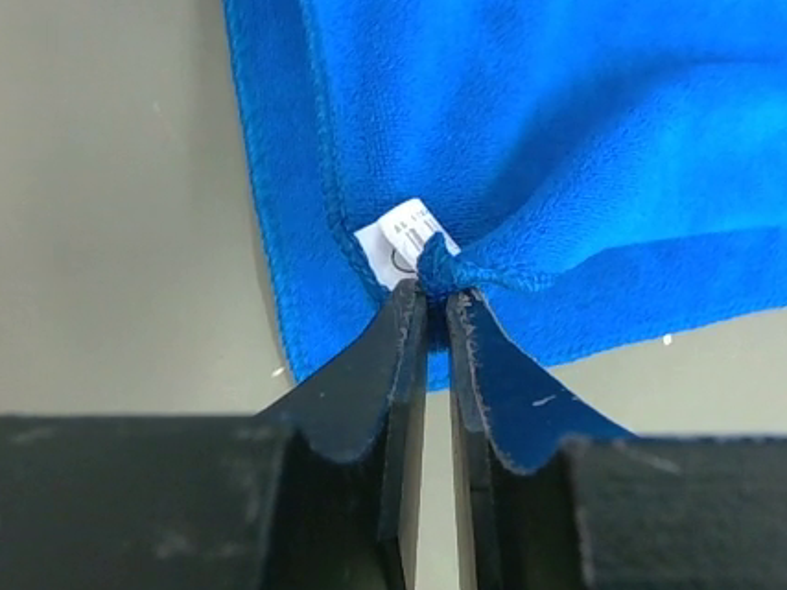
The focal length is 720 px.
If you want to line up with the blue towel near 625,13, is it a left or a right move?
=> right
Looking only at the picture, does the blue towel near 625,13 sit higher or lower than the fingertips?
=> higher
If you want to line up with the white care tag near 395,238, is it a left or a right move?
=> left
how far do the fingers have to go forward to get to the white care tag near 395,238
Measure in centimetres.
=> 2.7 cm
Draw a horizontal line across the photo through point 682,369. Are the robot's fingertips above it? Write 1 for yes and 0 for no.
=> 1
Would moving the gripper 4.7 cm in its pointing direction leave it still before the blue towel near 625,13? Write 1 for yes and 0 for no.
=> 1
